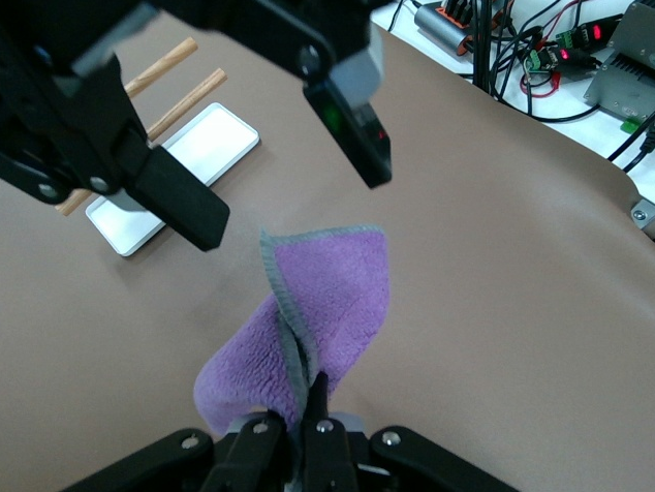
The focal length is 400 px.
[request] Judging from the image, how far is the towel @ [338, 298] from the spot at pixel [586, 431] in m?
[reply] approximately 0.34 metres
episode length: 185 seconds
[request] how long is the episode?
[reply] 185 seconds
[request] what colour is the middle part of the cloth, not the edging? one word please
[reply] purple
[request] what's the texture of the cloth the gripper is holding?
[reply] it looks soft and fuzzy, like terry or microfibre.
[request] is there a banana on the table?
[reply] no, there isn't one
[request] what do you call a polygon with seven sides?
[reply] a seven-sided polygon is called a heptagon.
